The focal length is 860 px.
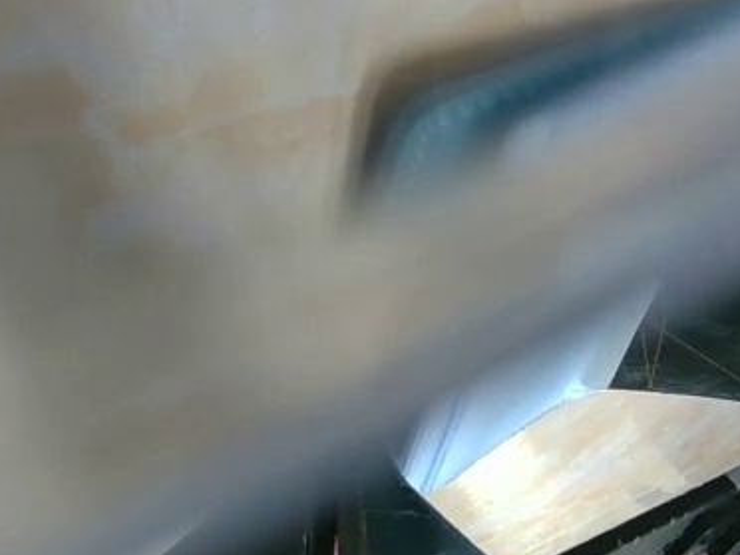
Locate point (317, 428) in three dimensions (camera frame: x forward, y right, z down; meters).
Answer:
(0.126, -0.008, 0.022)

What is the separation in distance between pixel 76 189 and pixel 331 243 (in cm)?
3.8

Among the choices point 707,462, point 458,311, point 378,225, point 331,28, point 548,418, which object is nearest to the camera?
point 331,28

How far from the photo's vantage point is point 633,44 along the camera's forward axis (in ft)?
0.385

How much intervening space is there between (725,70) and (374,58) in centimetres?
6.6

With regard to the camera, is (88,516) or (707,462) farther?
(707,462)

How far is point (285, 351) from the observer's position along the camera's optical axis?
0.129m

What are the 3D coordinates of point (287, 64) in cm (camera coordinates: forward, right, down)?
(9.0, -0.9, -2.2)

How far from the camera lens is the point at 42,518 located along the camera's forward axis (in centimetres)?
13.0

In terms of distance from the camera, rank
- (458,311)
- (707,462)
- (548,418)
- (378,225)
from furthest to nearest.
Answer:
(707,462) > (548,418) > (458,311) > (378,225)

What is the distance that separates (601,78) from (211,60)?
59 millimetres

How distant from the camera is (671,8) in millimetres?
117

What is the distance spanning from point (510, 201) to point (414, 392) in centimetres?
4.8

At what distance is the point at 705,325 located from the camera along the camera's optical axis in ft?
0.605

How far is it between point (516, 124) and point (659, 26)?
2.3 centimetres

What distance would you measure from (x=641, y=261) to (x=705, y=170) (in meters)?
0.023

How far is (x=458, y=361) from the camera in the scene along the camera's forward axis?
0.531ft

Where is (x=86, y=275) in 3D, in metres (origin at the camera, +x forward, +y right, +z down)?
(0.097, -0.032, 0.000)

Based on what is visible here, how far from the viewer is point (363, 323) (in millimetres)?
135

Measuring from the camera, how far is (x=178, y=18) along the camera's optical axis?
7.9 cm

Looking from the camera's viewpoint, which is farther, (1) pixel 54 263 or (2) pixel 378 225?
(2) pixel 378 225

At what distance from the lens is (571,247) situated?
0.151 metres

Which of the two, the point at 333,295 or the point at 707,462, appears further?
the point at 707,462
